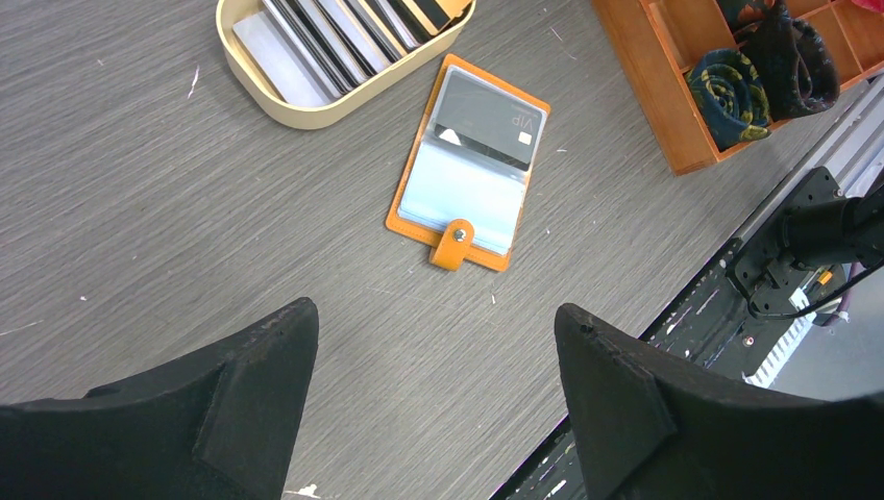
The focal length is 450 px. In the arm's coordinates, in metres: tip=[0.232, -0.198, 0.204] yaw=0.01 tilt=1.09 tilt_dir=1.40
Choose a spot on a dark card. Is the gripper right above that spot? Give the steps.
Dark card: pixel (488, 117)
Going straight down, the gripper lands at: (355, 323)
Offset right in the image ≈ 0.099 m
Offset up in the image ≈ 0.165 m
Image right, in the arm's axes = (cos(yaw), sin(yaw)) = (cos(0.01), sin(0.01)) = (1.000, 0.010)
Image up, in the arm's axes = (-sin(yaw), cos(yaw)) = (-0.010, 1.000)
Move = offset right × image right + offset up × image up = 0.099 × (1.000, 0.010) + 0.165 × (-0.010, 1.000) = (0.097, 0.166) m
Target = tip + move = (0.232, -0.198) + (0.097, 0.166) = (0.329, -0.032) m
Distance to move = √(0.097² + 0.166²) = 0.192 m
Lined up (within 0.02 m)? 0.192 ≥ 0.02, so no
